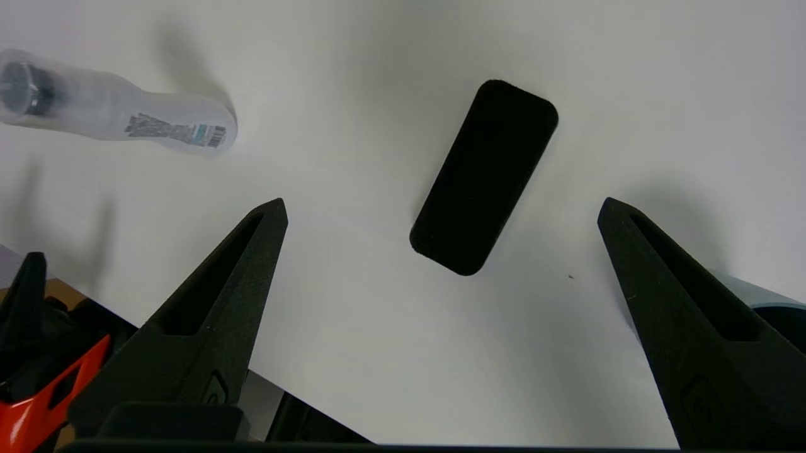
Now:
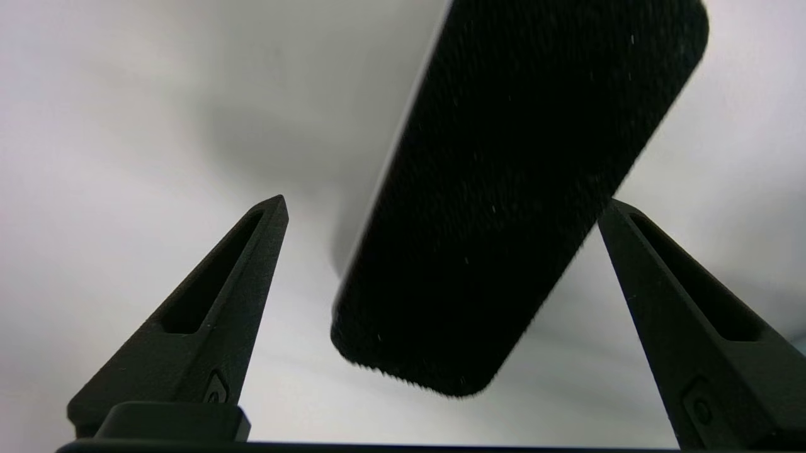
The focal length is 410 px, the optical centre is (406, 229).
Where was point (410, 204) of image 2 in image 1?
[451, 173]
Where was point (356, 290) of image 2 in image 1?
[425, 212]
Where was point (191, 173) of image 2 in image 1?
[356, 172]
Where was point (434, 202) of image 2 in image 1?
[461, 173]
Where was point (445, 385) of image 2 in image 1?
[458, 268]
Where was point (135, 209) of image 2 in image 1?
[325, 187]
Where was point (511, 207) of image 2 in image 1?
[490, 177]
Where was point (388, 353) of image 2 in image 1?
[434, 246]
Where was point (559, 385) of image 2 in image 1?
[525, 307]
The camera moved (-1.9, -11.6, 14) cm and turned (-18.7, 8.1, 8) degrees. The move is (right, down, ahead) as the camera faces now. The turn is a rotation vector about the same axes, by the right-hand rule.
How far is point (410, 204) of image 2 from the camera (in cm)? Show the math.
Match in image 1: (451, 173)
Lens distortion: small
Corrected for the turn = (451, 173) rotated by (18.7, -8.1, -8) degrees = (375, 23)
Shift in y = 23 - 204 = -181 px
Pixels from centre = 23 - 229 = -206 px
Depth = (focal length * move down - pixels from centre * move ahead) / shift = (410 * (-11.6) - (-206) * 14) / (-181) = (-4756 - (-2884)) / (-181) = -1872 / (-181) = 10.3 cm
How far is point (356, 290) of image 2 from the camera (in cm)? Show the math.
Match in image 1: (425, 212)
Lens distortion: small
Corrected for the turn = (425, 212) rotated by (18.7, -8.1, -8) degrees = (353, 72)
Shift in y = 72 - 290 = -218 px
Pixels from centre = 72 - 229 = -157 px
Depth = (focal length * move down - pixels from centre * move ahead) / shift = (410 * (-11.6) - (-157) * 14) / (-218) = (-4756 - (-2198)) / (-218) = -2558 / (-218) = 11.7 cm
